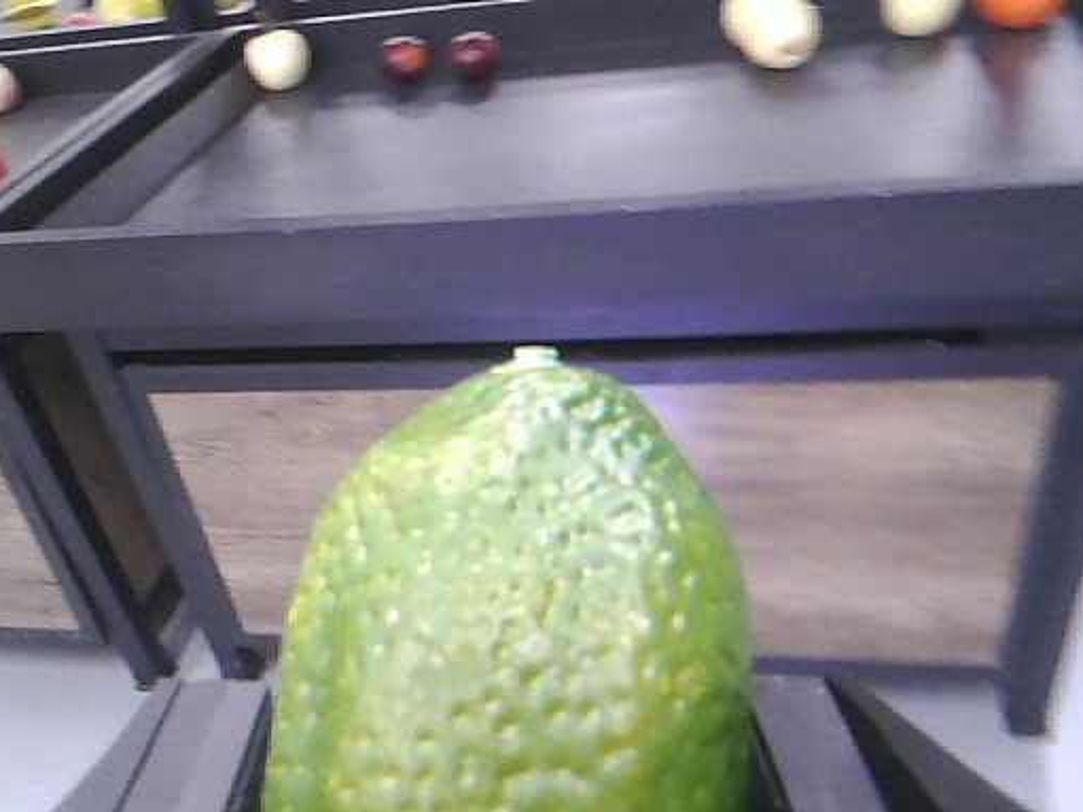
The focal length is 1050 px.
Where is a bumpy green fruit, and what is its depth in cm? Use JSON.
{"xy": [513, 698], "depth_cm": 9.9}
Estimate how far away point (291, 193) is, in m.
1.189
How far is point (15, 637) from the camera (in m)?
1.530
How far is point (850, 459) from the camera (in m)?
1.056
